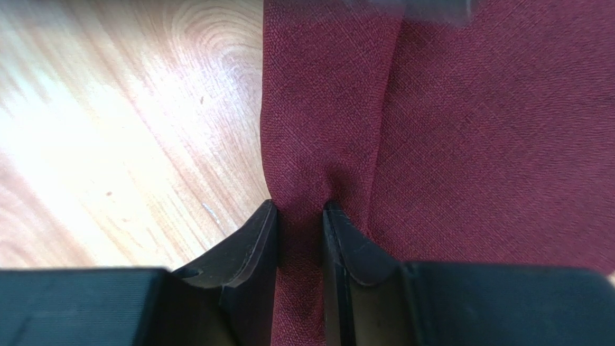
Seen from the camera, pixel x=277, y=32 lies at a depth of 0.130 meters.
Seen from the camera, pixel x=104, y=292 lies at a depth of 0.033 meters.
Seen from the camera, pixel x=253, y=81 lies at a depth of 0.152 meters.
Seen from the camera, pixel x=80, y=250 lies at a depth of 0.172 meters.
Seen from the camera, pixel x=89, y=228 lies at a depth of 0.170 meters.
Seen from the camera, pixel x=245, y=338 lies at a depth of 0.077 meters.
